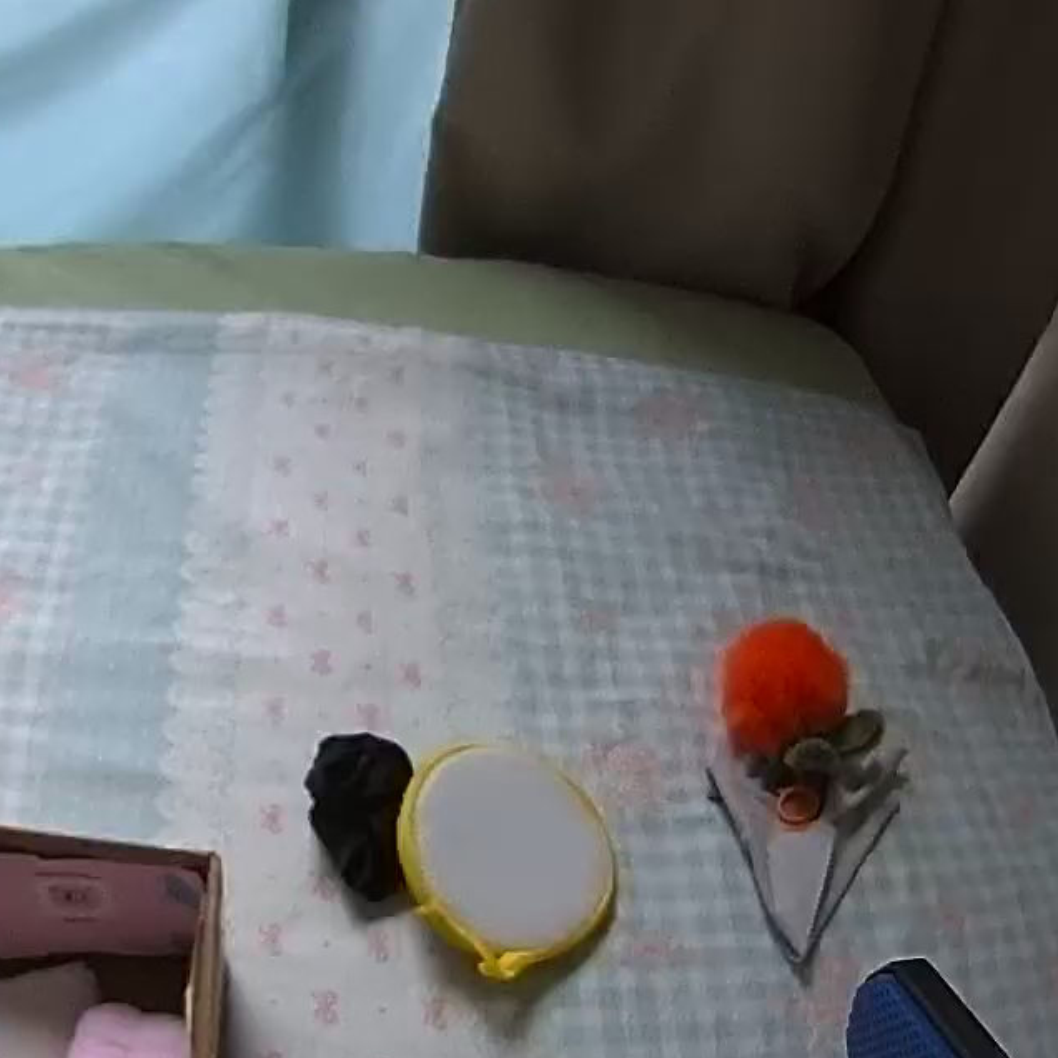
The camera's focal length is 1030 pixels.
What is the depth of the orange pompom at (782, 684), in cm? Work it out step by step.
Physical size ≈ 6.8 cm
Edge pixels: (766, 617), (796, 742)
Size in pixels = √((796 - 766)² + (742 - 617)²) = 129 px
Distance from the camera = focal length · physical size / size in pixels = 1030 · 6.8 / 129 = 54.3 cm
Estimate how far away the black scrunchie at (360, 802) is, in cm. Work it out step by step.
Physical size ≈ 7.8 cm
Edge pixels: (350, 899), (362, 732)
Size in pixels = √((362 - 350)² + (899 - 732)²) = 167 px
Distance from the camera = focal length · physical size / size in pixels = 1030 · 7.8 / 167 = 48.1 cm
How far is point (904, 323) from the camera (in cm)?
82.2
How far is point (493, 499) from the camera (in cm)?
63.4
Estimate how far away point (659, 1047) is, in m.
0.440
